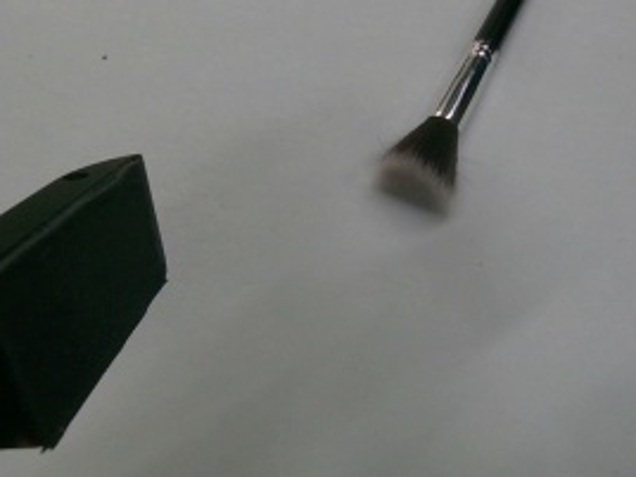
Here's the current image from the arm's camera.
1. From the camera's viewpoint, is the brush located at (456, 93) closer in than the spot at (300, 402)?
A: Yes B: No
B: No
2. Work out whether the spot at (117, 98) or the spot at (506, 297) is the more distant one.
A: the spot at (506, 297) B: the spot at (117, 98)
B: the spot at (117, 98)
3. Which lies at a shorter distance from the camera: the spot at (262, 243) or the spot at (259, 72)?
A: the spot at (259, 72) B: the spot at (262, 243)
B: the spot at (262, 243)
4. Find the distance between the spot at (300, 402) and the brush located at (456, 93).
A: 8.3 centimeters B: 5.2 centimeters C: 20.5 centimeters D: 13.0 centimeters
D: 13.0 centimeters
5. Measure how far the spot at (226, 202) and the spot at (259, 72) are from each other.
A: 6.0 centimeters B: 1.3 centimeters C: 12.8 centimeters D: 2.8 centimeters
A: 6.0 centimeters
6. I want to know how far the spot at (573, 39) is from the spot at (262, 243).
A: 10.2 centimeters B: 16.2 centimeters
B: 16.2 centimeters
